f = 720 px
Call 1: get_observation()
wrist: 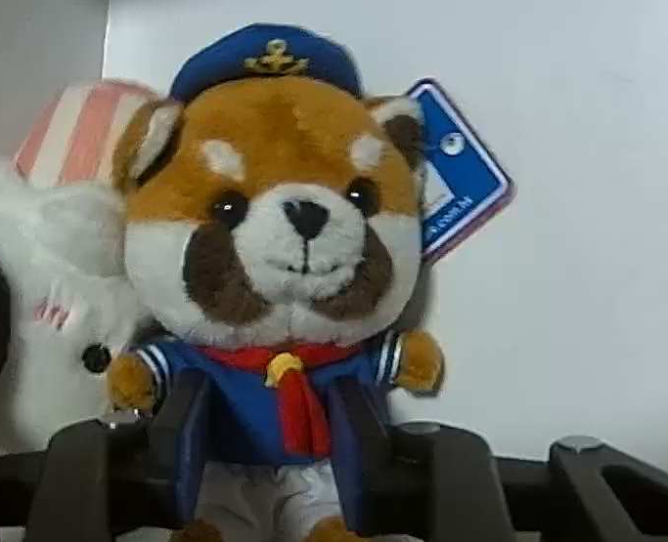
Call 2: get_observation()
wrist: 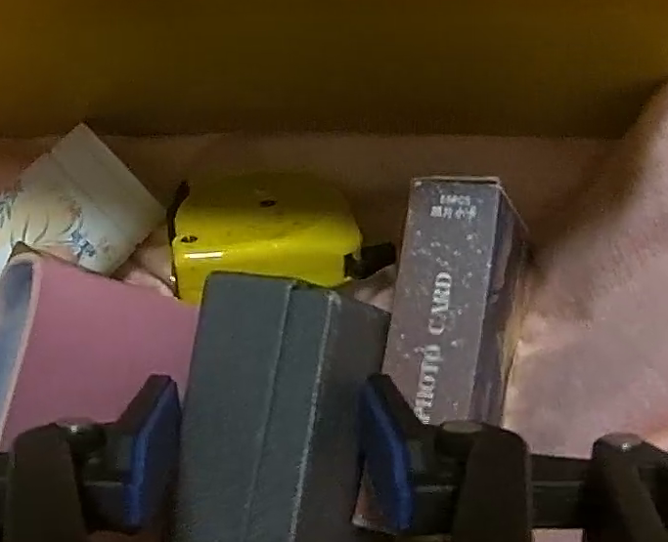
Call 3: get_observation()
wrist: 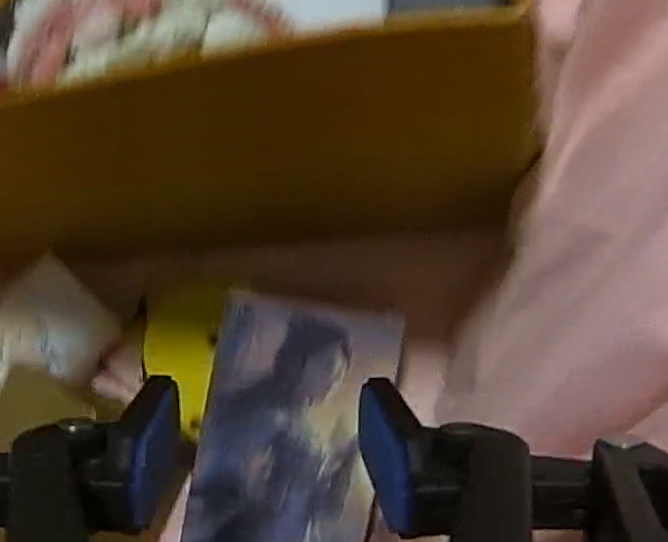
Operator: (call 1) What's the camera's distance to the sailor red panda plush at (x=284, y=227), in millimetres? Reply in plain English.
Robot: The sailor red panda plush at (x=284, y=227) is at a depth of 147 mm.
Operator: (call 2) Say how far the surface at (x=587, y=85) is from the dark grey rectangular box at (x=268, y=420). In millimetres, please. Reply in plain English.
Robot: The segment joining the surface at (x=587, y=85) and the dark grey rectangular box at (x=268, y=420) has a length of 118 mm.
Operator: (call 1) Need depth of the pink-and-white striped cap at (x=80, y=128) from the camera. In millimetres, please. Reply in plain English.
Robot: From where the picture was taken, the pink-and-white striped cap at (x=80, y=128) is about 186 mm away.
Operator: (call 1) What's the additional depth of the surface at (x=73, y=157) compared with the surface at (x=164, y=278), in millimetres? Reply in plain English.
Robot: The extra depth of the surface at (x=73, y=157) over the surface at (x=164, y=278) is 26 mm.
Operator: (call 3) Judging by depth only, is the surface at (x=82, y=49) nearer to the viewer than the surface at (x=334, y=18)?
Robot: Yes
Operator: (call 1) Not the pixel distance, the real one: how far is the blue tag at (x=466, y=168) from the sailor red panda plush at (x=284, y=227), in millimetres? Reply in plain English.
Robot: The sailor red panda plush at (x=284, y=227) lies at a distance from the blue tag at (x=466, y=168) of about 59 mm.
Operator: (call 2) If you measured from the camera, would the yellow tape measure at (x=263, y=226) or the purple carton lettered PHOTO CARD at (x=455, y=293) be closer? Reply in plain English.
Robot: Weighing the yellow tape measure at (x=263, y=226) against the purple carton lettered PHOTO CARD at (x=455, y=293) for camera distance, the nearer is the purple carton lettered PHOTO CARD.
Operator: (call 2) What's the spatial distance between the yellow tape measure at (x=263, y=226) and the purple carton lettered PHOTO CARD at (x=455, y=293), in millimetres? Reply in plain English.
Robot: The straight-line distance between the yellow tape measure at (x=263, y=226) and the purple carton lettered PHOTO CARD at (x=455, y=293) is 71 mm.
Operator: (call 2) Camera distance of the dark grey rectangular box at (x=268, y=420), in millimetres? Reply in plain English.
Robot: The distance between the lens and the dark grey rectangular box at (x=268, y=420) is 129 mm.
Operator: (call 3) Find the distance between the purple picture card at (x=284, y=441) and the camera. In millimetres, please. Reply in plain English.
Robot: The estimated depth of the purple picture card at (x=284, y=441) from the camera is 220 mm.
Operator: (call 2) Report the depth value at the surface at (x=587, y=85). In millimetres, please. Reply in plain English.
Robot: The surface at (x=587, y=85) sits 179 mm from the camera.
